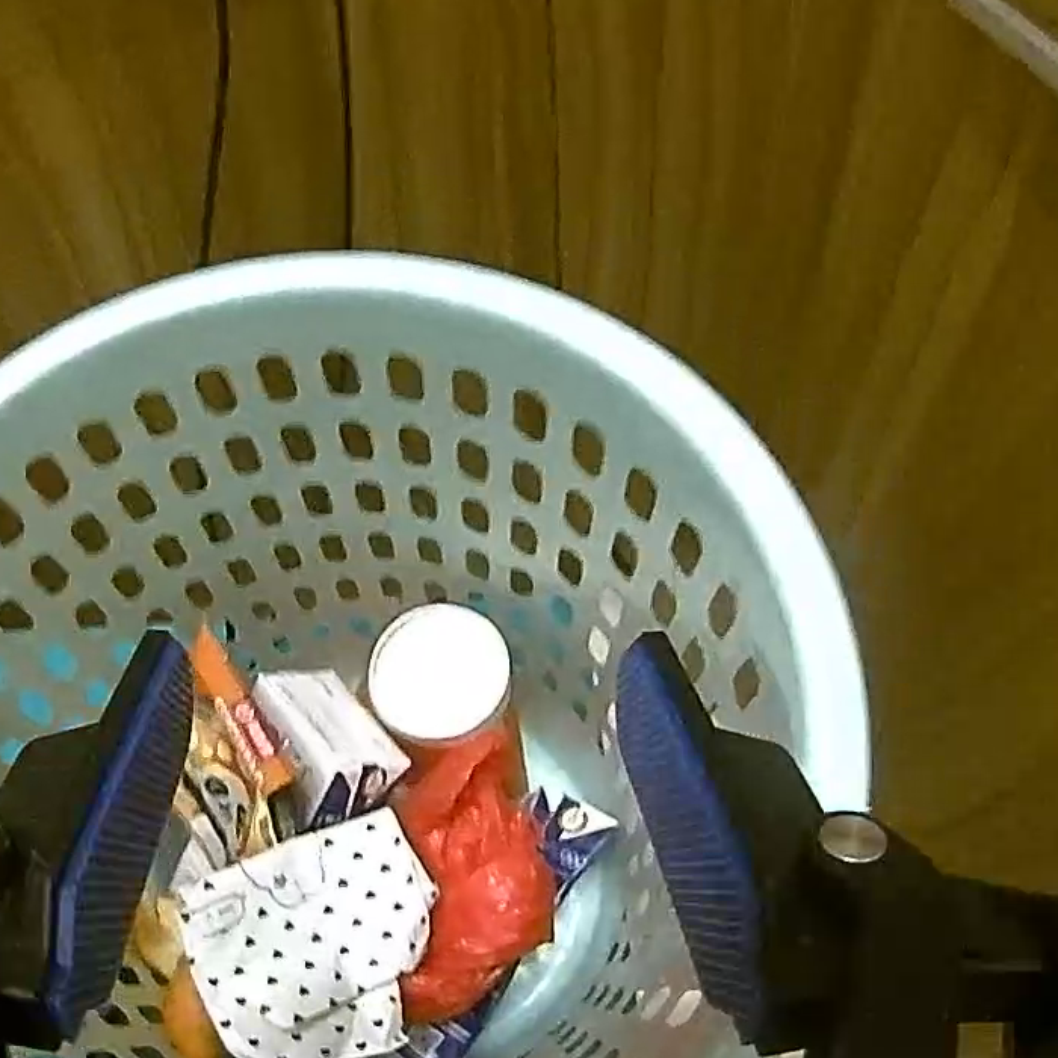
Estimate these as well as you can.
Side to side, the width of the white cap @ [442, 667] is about 0.05 meters.
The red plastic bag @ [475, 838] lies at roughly 0.31 meters from the camera.
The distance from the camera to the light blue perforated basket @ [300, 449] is 0.32 meters.
